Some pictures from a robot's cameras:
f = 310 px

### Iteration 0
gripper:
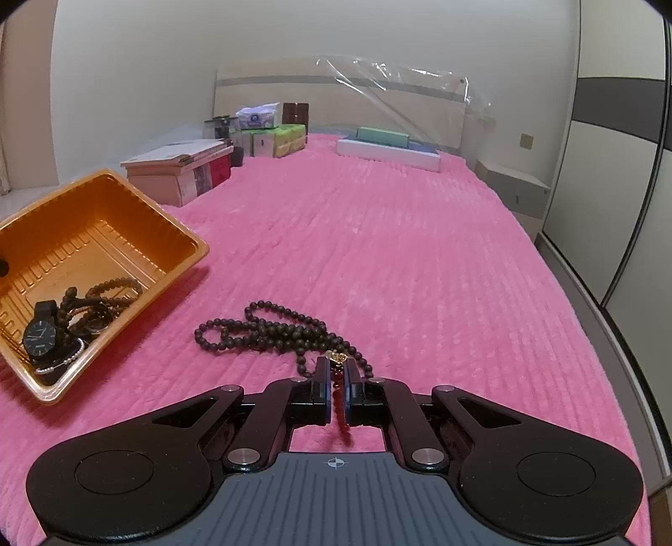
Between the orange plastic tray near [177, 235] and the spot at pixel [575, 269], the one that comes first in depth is the orange plastic tray near [177, 235].

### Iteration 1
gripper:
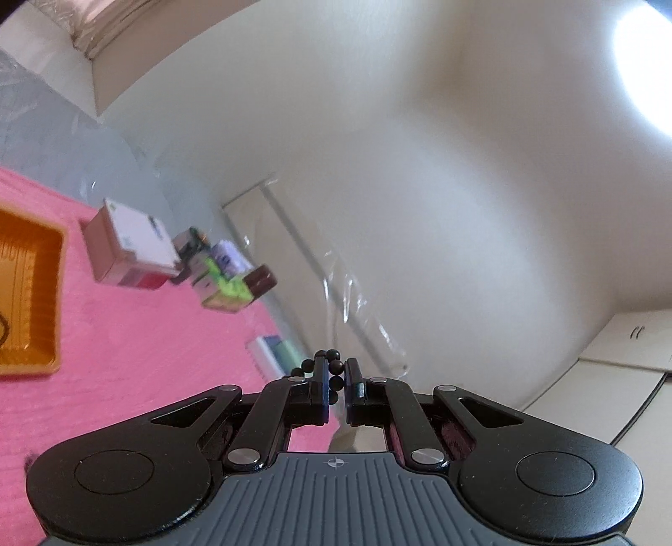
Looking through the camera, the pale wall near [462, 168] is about 2111mm away.
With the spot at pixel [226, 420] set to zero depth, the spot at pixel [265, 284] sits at 1257mm.
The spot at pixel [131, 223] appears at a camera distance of 609mm.
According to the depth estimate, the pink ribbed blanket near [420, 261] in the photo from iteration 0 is 442mm from the camera.
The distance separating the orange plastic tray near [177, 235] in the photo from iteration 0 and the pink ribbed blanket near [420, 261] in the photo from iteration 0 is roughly 336mm.
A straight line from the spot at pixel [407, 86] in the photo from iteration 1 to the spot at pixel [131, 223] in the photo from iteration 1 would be 2165mm long.
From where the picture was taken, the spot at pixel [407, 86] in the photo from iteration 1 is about 1953mm away.
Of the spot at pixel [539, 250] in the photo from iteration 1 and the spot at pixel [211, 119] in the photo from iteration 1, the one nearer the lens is the spot at pixel [211, 119] in the photo from iteration 1.
